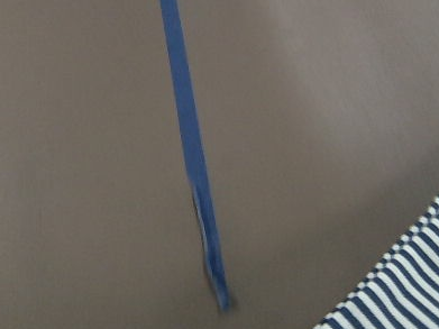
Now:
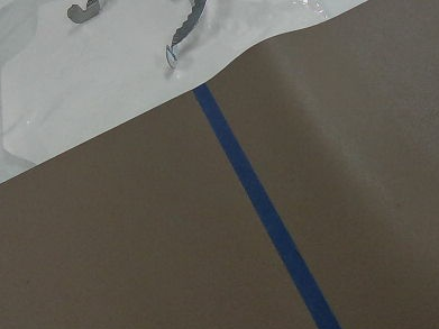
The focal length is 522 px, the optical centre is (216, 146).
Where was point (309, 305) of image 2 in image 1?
[186, 144]
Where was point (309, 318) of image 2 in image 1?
[182, 155]
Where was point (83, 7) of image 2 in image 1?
out of view
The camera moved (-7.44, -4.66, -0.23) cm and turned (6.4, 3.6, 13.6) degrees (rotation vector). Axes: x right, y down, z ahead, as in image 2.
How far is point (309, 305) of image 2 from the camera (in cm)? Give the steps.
Match in image 1: (186, 144)
Lens distortion: small
Corrected for the turn = (186, 144) rotated by (-6.4, -3.6, -13.6) degrees = (160, 213)
Shift in x = 160 - 309 = -149 px
Pixels from centre = 160 - 216 = -56 px
Depth = (focal length × move right - pixels from centre × move ahead) / shift = (522 × (-7.44) - (-56) × (-0.23)) / (-149) = (-3883.68 - 12.88) / (-149) = -3896.56 / (-149) = 26.2 cm
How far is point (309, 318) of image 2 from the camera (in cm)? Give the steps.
Match in image 1: (182, 155)
Lens distortion: small
Corrected for the turn = (182, 155) rotated by (-6.4, -3.6, -13.6) degrees = (159, 225)
Shift in x = 159 - 309 = -150 px
Pixels from centre = 159 - 216 = -57 px
Depth = (focal length × move right - pixels from centre × move ahead) / shift = (522 × (-7.44) - (-57) × (-0.23)) / (-150) = (-3883.68 - 13.11) / (-150) = -3896.79 / (-150) = 26.0 cm
